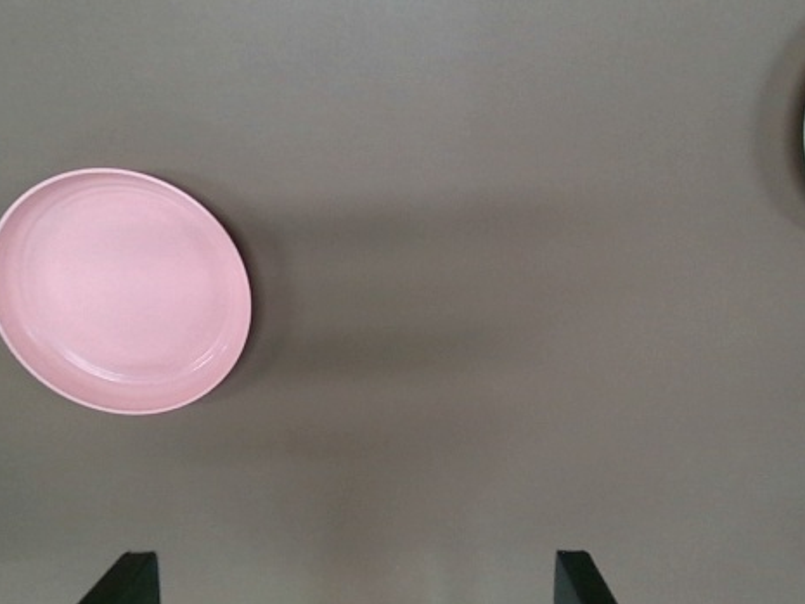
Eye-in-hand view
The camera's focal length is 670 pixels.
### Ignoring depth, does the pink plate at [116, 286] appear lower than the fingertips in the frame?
no

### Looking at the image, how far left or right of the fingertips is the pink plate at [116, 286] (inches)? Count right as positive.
-8.5

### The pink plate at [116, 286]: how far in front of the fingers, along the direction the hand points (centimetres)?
37.0

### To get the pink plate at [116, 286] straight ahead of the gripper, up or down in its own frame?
up

